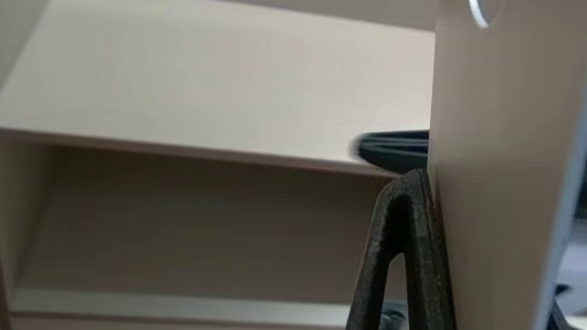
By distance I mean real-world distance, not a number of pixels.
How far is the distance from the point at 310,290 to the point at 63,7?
0.614 metres

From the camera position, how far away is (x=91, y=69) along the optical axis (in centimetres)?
104.9

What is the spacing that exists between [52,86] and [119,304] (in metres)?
0.375

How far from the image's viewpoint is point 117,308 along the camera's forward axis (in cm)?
115.8

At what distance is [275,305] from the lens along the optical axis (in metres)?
1.206

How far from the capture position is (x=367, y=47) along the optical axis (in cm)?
123.4

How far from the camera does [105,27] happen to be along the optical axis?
1147 millimetres

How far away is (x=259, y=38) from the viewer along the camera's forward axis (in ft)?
3.932

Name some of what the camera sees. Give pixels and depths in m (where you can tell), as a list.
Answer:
- shelf (198, 76): 1.079 m
- sign (523, 99)

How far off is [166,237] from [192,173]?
0.174m

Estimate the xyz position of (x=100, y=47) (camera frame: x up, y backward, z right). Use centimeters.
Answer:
(17.3, -110.0, -28.3)

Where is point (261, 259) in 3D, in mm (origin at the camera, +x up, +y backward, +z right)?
(-173, -1284, -55)

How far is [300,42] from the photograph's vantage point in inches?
47.68

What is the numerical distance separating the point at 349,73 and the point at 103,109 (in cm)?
39.4

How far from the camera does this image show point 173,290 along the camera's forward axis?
120.4 centimetres

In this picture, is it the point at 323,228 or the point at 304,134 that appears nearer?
the point at 304,134

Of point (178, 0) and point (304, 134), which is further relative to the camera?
point (178, 0)
